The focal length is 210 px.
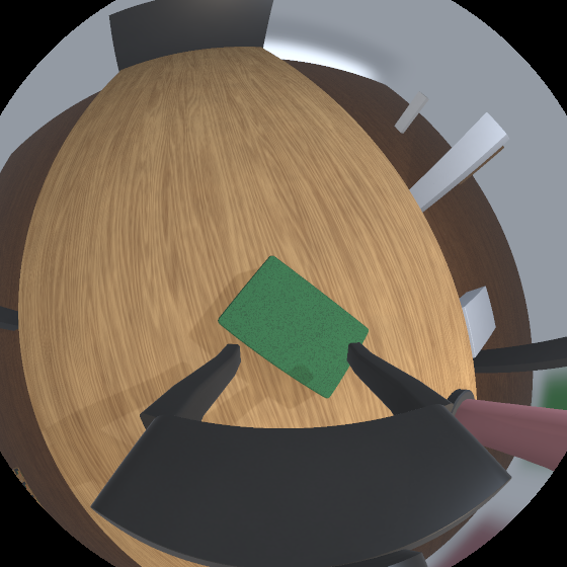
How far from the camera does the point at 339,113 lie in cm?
32.4

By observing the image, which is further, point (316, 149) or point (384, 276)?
point (316, 149)

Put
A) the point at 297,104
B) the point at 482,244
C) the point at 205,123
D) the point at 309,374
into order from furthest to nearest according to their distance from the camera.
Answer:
the point at 482,244 → the point at 297,104 → the point at 205,123 → the point at 309,374

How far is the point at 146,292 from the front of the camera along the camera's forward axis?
0.549 feet

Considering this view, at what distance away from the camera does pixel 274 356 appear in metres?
0.15

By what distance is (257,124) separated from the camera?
0.26 meters

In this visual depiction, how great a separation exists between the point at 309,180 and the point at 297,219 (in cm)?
6.7

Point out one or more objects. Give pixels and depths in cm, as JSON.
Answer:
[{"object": "sponge", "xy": [294, 326], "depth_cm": 16.2}]

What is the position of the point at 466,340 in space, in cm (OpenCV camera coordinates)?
(29.6, 9.3, 22.9)

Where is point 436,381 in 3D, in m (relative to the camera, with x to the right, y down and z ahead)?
(0.207, 0.132, 0.200)

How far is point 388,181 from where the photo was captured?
0.28 meters

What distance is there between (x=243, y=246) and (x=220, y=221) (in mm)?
39

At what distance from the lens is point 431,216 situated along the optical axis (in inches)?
57.74

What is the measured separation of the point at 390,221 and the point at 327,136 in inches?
7.25

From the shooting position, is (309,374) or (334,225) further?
(334,225)

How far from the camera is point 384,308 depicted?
211 mm

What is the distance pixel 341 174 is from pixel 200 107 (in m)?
0.29

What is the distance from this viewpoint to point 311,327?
0.540 feet
